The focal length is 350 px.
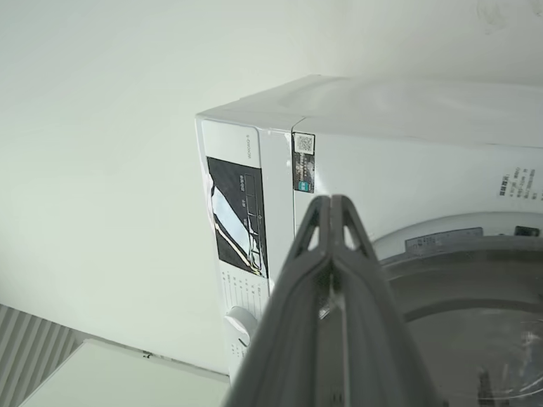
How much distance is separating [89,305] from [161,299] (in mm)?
451

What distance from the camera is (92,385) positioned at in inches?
63.19

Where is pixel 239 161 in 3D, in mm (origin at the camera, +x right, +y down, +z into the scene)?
(-37, -48, 409)

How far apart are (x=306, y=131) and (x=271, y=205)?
0.10 metres

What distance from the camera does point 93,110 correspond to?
1254 mm

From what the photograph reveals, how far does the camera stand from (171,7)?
994 mm

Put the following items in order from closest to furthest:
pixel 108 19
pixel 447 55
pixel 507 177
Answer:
pixel 507 177 → pixel 447 55 → pixel 108 19

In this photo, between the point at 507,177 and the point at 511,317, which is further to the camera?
the point at 511,317

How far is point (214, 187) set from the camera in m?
0.45

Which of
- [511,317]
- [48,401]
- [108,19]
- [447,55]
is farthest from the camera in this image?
[48,401]

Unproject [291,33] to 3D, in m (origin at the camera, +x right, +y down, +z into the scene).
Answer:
(0.051, -0.447, 0.893)

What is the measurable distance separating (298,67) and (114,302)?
1348 millimetres

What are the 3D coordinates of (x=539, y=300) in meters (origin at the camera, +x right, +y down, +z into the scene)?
(0.237, 0.088, 0.278)

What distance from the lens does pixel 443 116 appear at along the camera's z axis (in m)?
0.39

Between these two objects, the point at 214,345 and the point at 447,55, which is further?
the point at 214,345

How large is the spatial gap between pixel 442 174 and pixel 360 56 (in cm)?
64.5

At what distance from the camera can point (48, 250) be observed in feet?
5.57

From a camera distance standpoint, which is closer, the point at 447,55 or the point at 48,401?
the point at 447,55

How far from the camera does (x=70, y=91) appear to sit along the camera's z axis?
1257 millimetres

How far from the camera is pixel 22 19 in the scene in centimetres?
121.0

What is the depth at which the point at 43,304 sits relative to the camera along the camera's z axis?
193.0 centimetres

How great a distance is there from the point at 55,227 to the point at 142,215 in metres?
0.49

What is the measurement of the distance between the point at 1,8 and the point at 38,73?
23.2 centimetres
